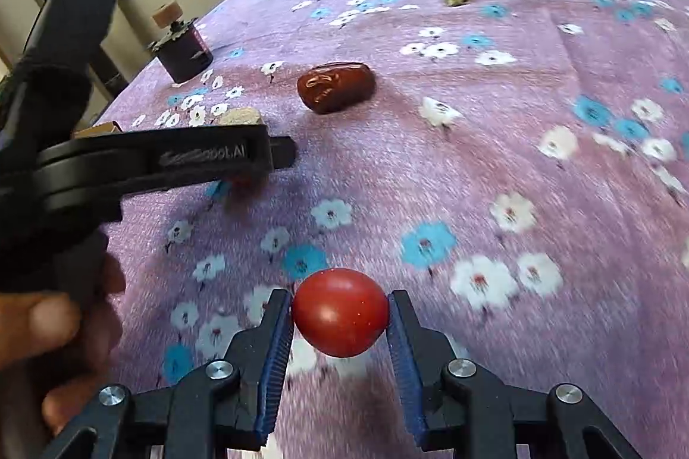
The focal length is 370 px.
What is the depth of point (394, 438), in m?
0.11
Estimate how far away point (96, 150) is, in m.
0.09
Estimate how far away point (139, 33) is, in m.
1.80
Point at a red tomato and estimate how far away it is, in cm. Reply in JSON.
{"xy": [342, 313], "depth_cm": 10.4}
